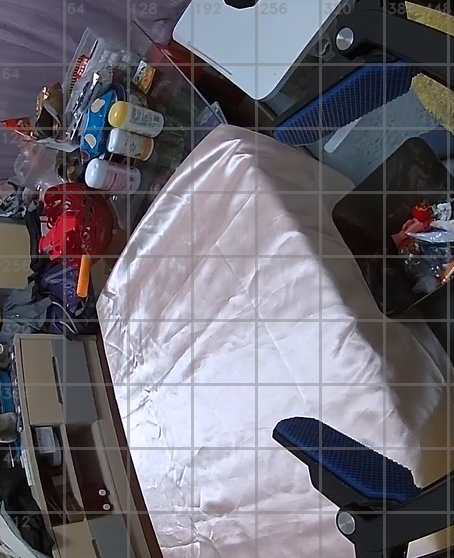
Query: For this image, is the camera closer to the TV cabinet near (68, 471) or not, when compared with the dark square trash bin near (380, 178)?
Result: Nope.
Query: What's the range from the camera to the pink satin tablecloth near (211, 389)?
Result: 44.7 cm.
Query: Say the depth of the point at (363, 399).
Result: 28.5 cm.
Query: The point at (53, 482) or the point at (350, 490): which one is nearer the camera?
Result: The point at (350, 490).
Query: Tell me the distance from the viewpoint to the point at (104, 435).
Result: 150.5 cm.
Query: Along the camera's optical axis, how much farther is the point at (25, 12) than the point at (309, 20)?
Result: 51.0 cm.
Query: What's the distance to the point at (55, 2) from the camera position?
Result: 103.6 cm.
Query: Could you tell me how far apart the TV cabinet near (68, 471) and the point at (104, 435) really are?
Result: 27.6 cm.
